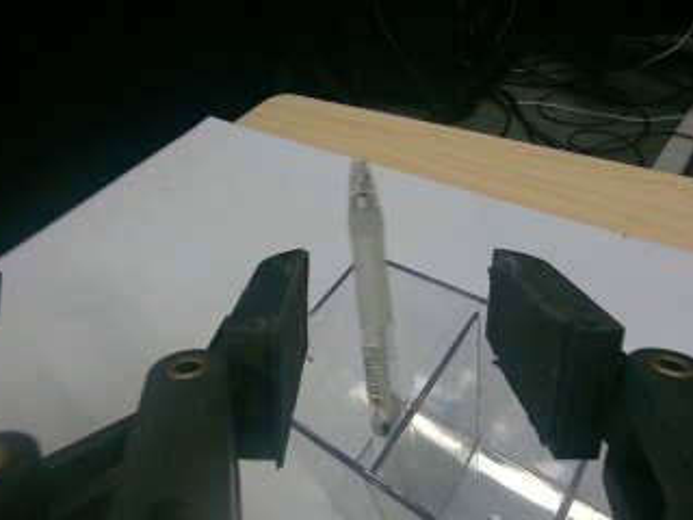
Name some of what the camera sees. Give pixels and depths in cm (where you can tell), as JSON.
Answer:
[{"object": "pen", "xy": [371, 315], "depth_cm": 15.0}, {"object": "organizer", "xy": [451, 432]}]

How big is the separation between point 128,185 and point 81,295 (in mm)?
130

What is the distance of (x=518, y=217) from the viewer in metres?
0.298

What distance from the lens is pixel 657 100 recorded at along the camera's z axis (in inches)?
54.83

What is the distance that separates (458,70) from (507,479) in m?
1.463

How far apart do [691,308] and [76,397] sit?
1.092 feet

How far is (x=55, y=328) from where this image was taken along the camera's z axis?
312 millimetres

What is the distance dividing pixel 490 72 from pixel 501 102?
0.115 m

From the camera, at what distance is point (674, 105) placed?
1.365 m

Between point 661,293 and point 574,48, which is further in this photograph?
point 574,48

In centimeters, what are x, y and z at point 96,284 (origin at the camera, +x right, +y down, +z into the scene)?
(-17.7, 1.8, 33.6)

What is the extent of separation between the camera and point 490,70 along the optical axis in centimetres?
157.6

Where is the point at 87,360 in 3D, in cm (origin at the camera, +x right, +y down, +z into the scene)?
(-15.7, 6.1, 28.7)

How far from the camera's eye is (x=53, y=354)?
29.7 centimetres

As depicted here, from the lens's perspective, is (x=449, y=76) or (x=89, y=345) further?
(x=449, y=76)

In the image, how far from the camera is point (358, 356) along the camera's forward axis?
0.160 m

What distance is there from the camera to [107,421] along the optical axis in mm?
255
